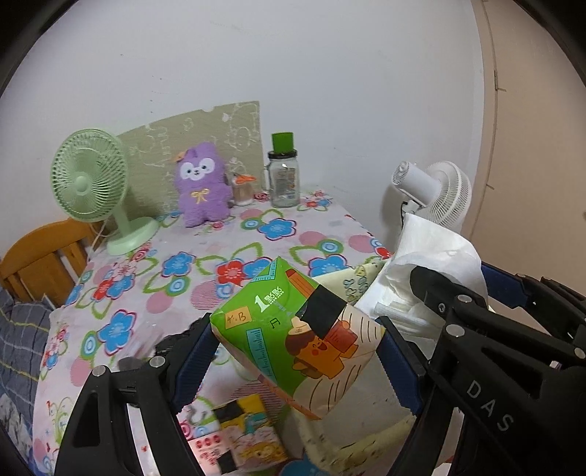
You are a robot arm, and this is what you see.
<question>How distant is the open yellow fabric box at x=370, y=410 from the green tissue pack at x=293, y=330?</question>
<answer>About 0.165m.</answer>
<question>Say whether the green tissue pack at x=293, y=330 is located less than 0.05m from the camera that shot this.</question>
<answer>No.</answer>
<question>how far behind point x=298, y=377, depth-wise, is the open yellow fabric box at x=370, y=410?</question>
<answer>About 0.093m.</answer>
